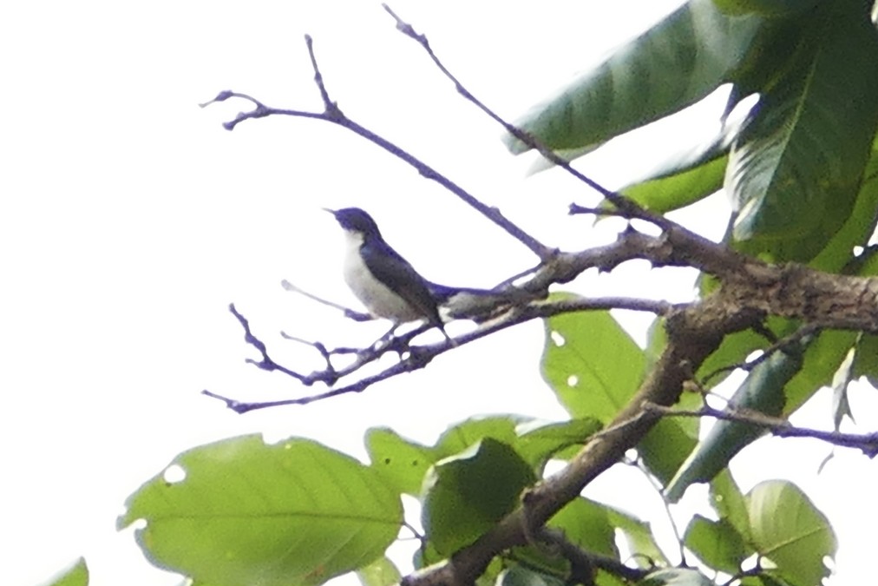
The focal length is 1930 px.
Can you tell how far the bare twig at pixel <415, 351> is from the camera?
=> About 72.4 centimeters from the camera.
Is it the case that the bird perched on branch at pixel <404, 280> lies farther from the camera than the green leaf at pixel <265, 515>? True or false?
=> True
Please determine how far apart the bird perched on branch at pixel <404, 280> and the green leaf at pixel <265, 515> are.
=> About 19.3 centimeters apart.
